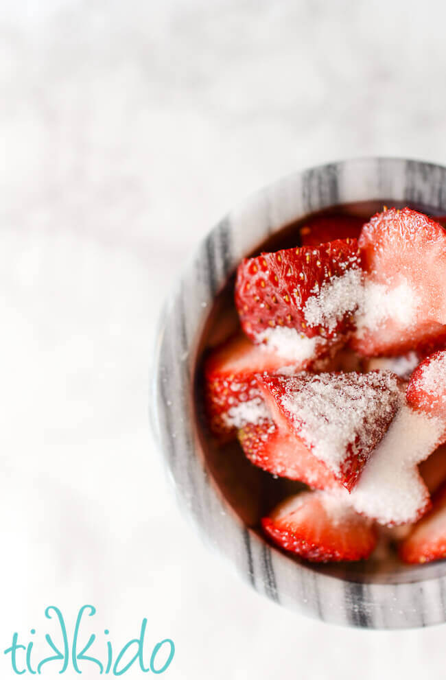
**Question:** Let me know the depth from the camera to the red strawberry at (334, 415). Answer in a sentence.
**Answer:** The estimated depth of the red strawberry at (334, 415) from the camera is 21.6 centimetres.

